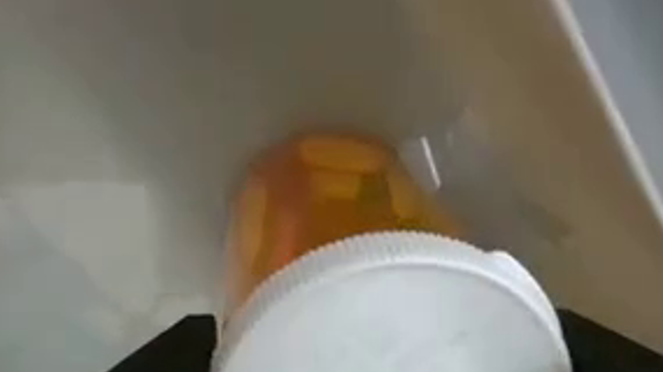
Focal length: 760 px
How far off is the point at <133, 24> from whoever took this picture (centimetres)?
13.2 centimetres
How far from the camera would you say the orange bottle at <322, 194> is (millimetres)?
130 millimetres
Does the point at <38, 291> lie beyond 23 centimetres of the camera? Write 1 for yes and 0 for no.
0
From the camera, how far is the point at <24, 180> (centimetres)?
13.8 centimetres
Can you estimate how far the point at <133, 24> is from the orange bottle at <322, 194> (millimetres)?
44 millimetres
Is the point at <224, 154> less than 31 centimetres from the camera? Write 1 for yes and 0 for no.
1
